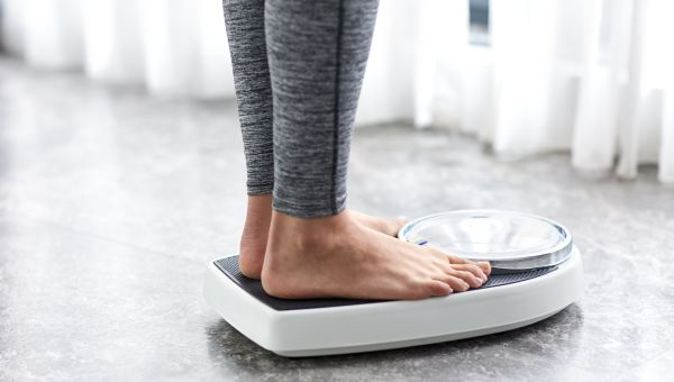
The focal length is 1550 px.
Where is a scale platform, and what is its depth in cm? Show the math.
Location: (407, 318)
Edge pixels: (228, 321), (582, 274)
Apparent size = √((582 − 228)² + (321 − 274)²) = 357 px
True size ≈ 38.5 cm
Distance from the camera = focal length × true size / apparent size = 1550 × 38.5 / 357 = 167.2 cm
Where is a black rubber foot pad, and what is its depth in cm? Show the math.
Location: (325, 303)
Edge pixels: (220, 270), (554, 266)
Apparent size = √((554 − 220)² + (270 − 266)²) = 334 px
True size ≈ 36.9 cm
Distance from the camera = focal length × true size / apparent size = 1550 × 36.9 / 334 = 171.2 cm
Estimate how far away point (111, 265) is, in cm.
195.0
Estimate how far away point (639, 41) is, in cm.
222.0
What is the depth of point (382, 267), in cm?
166.5
